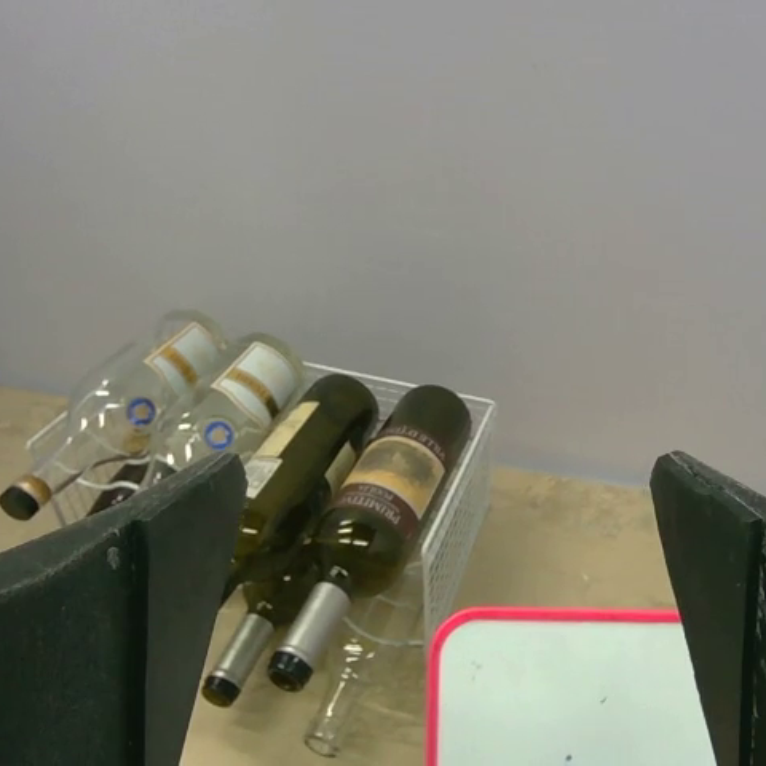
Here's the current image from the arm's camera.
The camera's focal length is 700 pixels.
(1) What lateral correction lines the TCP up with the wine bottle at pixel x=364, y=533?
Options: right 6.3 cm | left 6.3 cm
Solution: left 6.3 cm
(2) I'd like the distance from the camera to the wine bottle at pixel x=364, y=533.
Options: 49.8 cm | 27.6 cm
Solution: 49.8 cm
